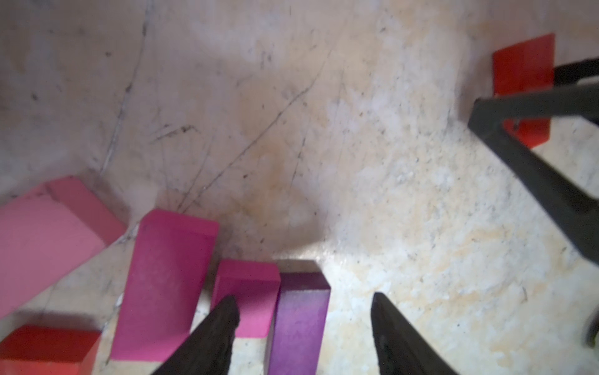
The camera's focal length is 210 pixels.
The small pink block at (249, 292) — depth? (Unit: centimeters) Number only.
9.9
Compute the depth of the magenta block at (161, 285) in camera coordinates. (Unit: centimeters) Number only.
8.7
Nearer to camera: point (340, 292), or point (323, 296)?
point (323, 296)
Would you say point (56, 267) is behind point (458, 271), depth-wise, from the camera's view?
No
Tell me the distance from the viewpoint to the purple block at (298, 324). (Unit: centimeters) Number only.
11.1
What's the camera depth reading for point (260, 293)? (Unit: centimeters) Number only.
10.1
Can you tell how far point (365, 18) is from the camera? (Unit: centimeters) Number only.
10.2
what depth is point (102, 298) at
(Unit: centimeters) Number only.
9.5
